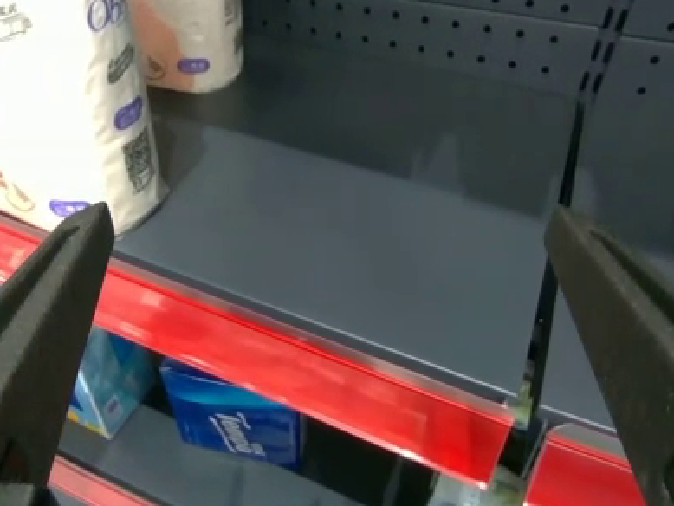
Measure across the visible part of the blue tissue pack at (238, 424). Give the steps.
True span ≈ 14.4 cm
Edge pixels: (168, 395), (301, 451)
Span in pixels = √((301 - 168)² + (451 - 395)²) = 144 px
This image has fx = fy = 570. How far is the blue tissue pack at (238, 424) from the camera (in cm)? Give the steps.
Depth = focal length · true span / span in pixels = 570 · 14.4 / 144 = 57.0 cm
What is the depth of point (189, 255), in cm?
33.4
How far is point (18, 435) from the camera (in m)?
0.078
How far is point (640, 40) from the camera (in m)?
0.417
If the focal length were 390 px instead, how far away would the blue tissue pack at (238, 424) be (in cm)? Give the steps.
Depth = focal length · true span / span in pixels = 390 · 14.4 / 144 = 39.0 cm
